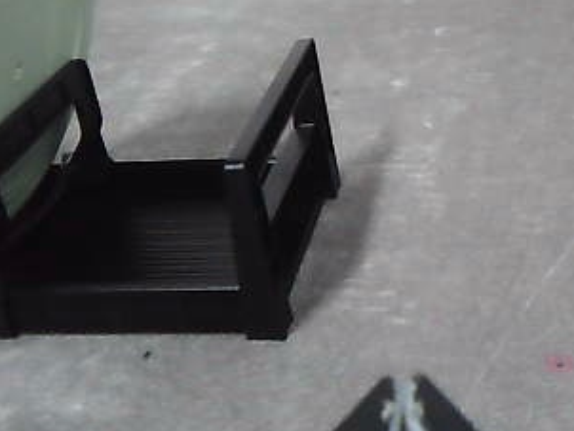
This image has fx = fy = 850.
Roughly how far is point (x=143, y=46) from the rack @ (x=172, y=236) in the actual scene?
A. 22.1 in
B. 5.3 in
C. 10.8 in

C.

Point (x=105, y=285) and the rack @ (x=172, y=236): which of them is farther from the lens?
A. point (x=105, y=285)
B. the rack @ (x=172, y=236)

B.

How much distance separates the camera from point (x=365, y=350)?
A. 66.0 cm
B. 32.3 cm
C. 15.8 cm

B.

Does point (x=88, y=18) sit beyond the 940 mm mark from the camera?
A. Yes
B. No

B.

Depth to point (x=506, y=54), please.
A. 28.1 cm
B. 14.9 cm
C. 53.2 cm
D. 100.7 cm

C.

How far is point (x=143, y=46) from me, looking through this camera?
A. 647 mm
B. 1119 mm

A.

